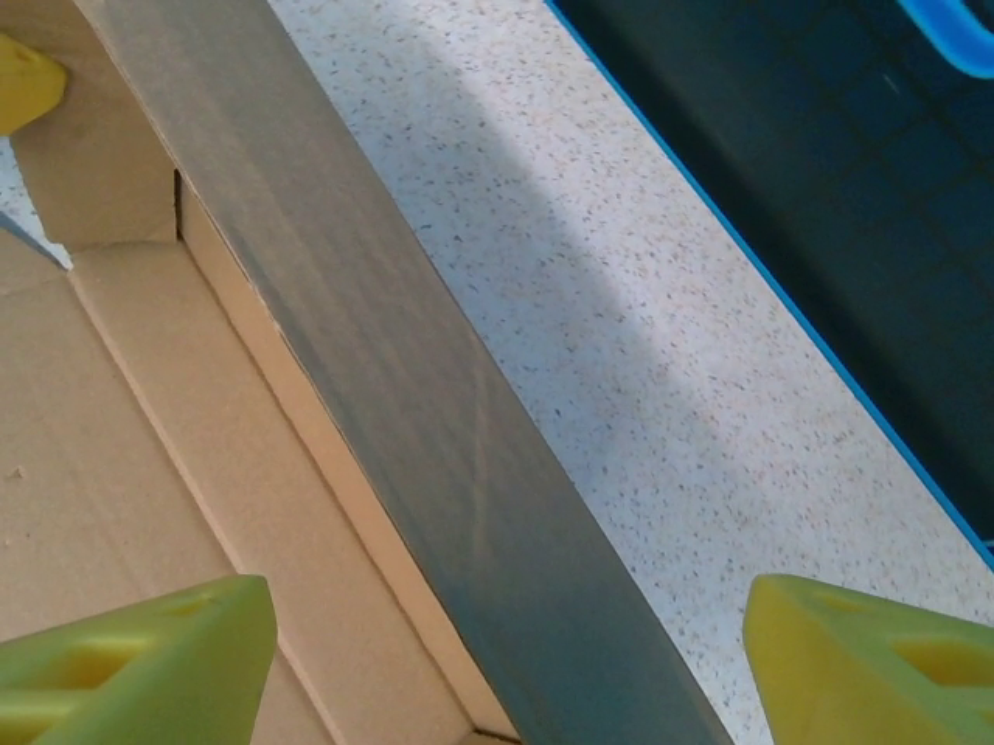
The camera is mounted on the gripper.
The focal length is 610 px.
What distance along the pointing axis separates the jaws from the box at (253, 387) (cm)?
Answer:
18.1cm.
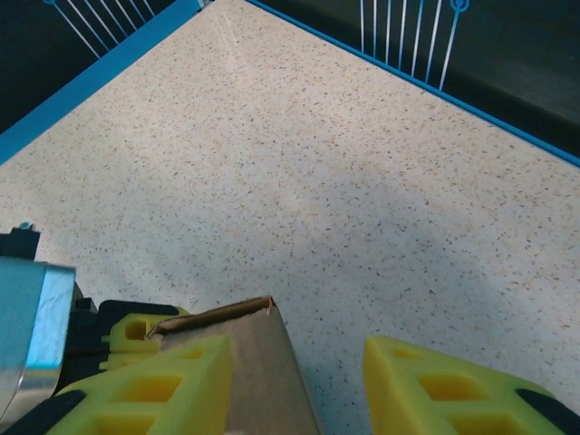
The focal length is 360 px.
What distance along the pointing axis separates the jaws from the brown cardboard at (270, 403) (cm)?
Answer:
1.3cm.
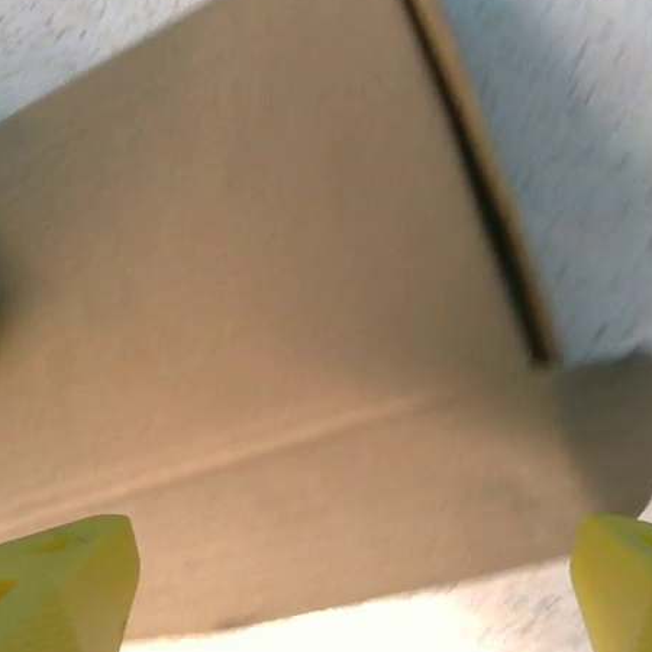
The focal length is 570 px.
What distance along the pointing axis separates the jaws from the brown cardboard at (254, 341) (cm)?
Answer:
8.8cm.
